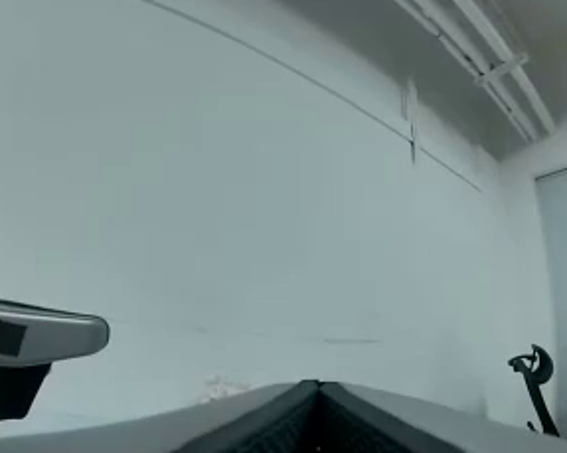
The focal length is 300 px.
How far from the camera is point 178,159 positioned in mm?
887

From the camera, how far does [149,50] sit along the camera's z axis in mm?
910

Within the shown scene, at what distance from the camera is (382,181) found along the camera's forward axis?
1307mm

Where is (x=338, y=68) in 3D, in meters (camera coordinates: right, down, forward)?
(0.259, -0.788, 1.378)

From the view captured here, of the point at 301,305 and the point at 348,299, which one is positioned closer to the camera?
the point at 301,305

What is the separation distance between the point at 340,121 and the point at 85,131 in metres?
0.969

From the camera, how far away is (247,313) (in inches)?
34.27

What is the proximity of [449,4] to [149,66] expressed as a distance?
5.038ft

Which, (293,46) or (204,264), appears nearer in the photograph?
(204,264)

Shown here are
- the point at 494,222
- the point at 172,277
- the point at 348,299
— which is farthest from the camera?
the point at 494,222

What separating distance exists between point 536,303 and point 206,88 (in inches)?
92.94

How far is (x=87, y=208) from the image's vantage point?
73.2 cm

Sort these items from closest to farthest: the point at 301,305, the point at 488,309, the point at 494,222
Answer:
the point at 301,305, the point at 488,309, the point at 494,222

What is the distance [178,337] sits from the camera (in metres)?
0.761

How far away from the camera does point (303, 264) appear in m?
1.004

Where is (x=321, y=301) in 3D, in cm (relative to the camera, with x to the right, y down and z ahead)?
(12.6, 25.8, 99.9)

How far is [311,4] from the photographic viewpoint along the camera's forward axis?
1.415 metres

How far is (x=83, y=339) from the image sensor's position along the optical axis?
0.495ft

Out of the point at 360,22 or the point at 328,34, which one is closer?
the point at 328,34

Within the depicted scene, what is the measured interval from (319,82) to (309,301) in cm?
94.2

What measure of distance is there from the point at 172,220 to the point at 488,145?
253.0 centimetres

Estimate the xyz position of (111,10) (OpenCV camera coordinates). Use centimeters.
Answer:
(-61.6, -74.9, 86.8)

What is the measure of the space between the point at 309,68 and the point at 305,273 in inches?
35.63
